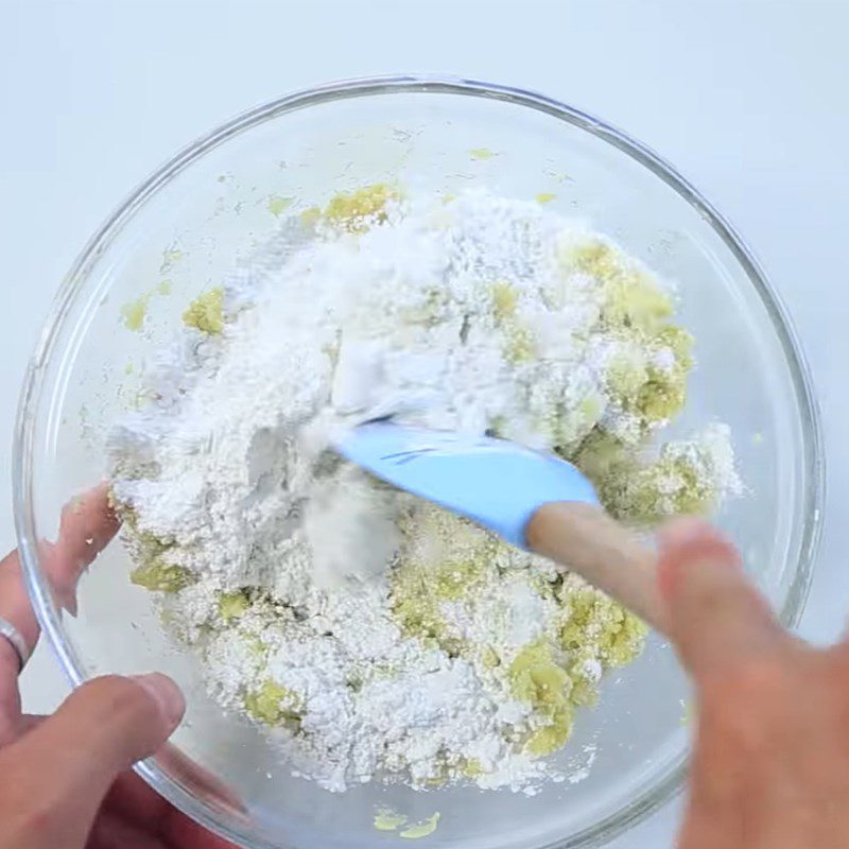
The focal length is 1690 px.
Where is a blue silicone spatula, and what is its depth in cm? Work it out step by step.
Pixel: (514, 502)
Edge pixels: (361, 426), (654, 575)
Apparent size = √((654 − 361)² + (575 − 426)²) = 329 px
Real size ≈ 9.5 cm
Depth = focal length × real size ÷ apparent size = 1690 × 9.5 ÷ 329 = 48.8 cm
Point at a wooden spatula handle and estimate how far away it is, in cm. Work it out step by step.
Pixel: (600, 555)
Edge pixels: (539, 508), (665, 617)
Apparent size = √((665 − 539)² + (617 − 508)²) = 167 px
Real size ≈ 4.4 cm
Depth = focal length × real size ÷ apparent size = 1690 × 4.4 ÷ 167 = 44.5 cm
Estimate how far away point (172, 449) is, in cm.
52.5
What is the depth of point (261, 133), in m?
0.56
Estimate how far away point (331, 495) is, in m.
0.53
